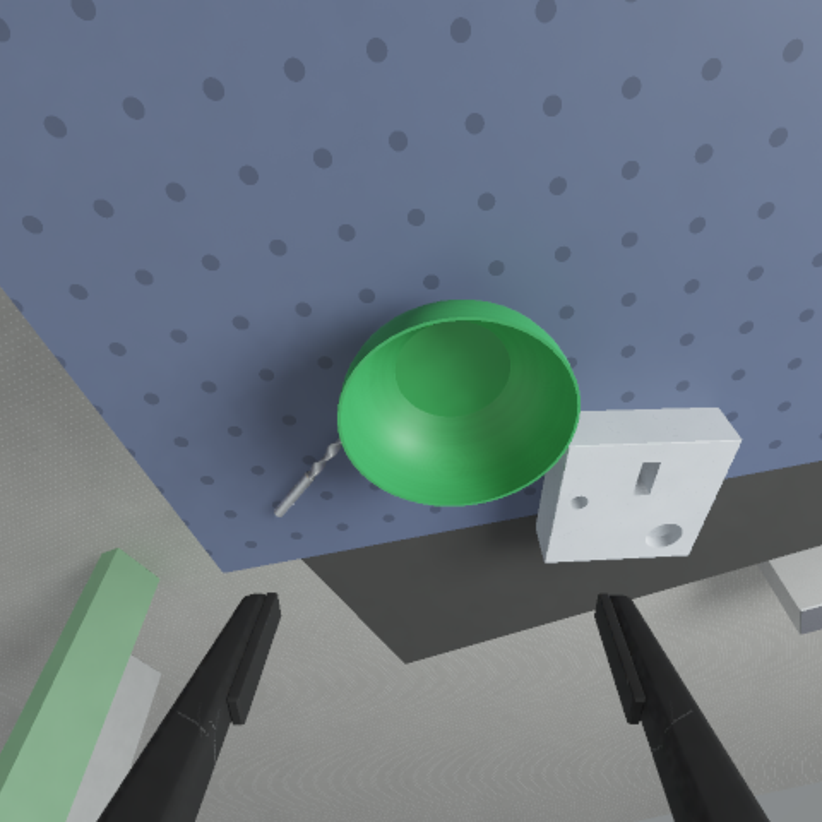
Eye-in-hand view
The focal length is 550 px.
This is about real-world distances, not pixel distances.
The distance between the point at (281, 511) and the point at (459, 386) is 13.3 cm.
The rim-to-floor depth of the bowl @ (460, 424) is 4.1 cm.
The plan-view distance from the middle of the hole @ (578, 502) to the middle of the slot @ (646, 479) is 3.9 cm.
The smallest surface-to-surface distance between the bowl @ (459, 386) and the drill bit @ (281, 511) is 1.7 cm.
